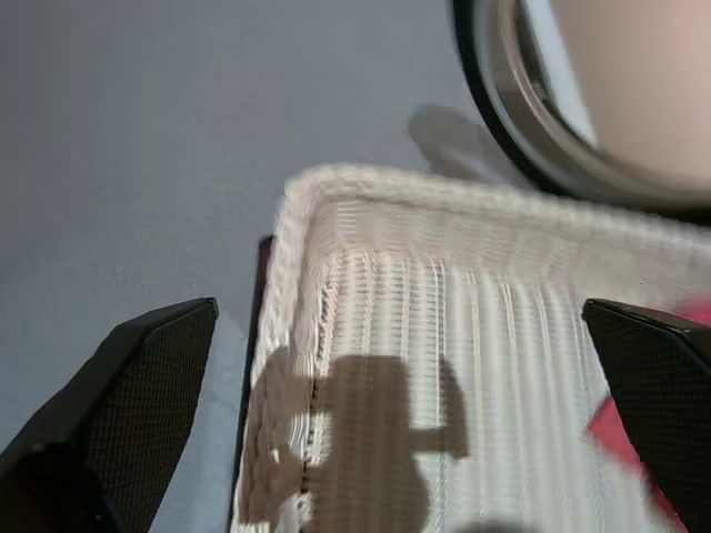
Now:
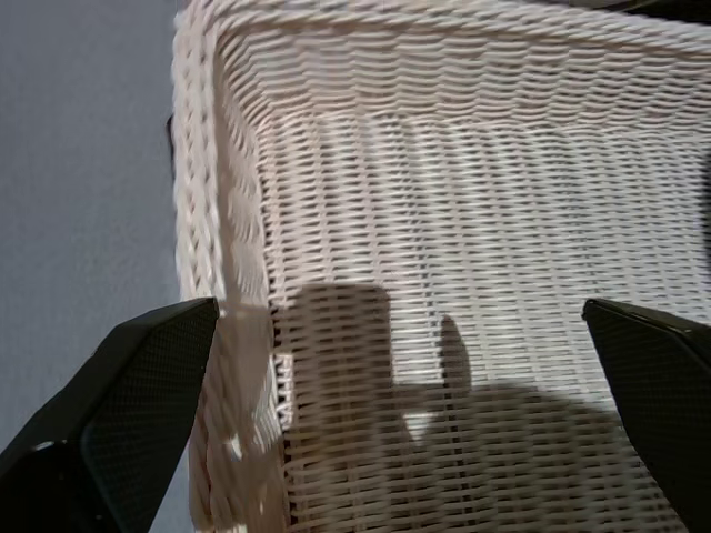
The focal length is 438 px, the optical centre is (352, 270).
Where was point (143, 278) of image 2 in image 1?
hidden
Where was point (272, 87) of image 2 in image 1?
[347, 234]
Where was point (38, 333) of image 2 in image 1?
hidden
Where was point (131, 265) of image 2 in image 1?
hidden
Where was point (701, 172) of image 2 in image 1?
hidden
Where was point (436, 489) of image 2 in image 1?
out of view
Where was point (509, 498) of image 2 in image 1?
out of view
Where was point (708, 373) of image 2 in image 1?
on the gripper
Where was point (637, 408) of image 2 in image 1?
on the gripper
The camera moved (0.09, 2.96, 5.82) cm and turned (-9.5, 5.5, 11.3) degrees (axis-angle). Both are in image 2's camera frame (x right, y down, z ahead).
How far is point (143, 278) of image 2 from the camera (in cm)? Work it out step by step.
In image 1: hidden, so can't triangulate
Depth by eye: about 57.3 cm
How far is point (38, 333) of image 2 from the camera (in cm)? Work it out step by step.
In image 1: hidden, so can't triangulate
Depth by eye: about 55.3 cm
